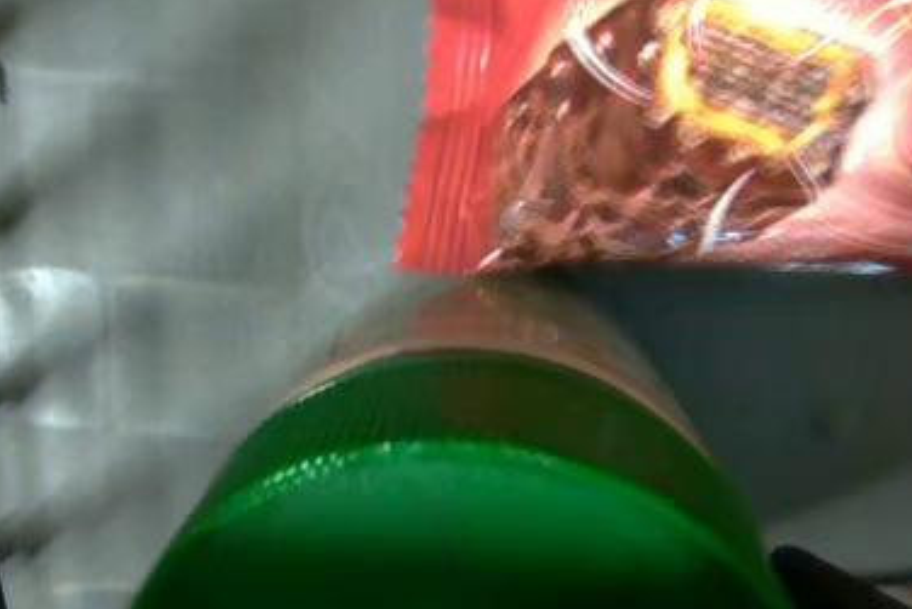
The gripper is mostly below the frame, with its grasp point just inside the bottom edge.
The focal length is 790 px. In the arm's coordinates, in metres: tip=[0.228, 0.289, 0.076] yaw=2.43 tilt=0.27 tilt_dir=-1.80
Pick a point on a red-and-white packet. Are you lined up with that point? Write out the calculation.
Red-and-white packet: at (770, 117)
Where the gripper would land: (361, 590)
Error right in the picture ~ 0.052 m
Error up in the picture ~ 0.057 m
Picture right, in the arm's axes = (cos(yaw), sin(yaw)) = (cos(2.43), sin(2.43)) = (-0.757, 0.653)
Picture up, in the arm's axes = (-sin(yaw), cos(yaw)) = (-0.653, -0.757)
Move = error right * picture right + error up * picture up = 0.052 * (-0.757, 0.653) + 0.057 * (-0.653, -0.757) = (-0.077, -0.009) m
Target = tip + move = (0.228, 0.289) + (-0.077, -0.009) = (0.151, 0.280) m
Distance to move = sqrt((-0.077)**2 + (-0.009)**2) = 0.078 m
Lined up (within 0.02 m)? 0.078 >= 0.02, so no
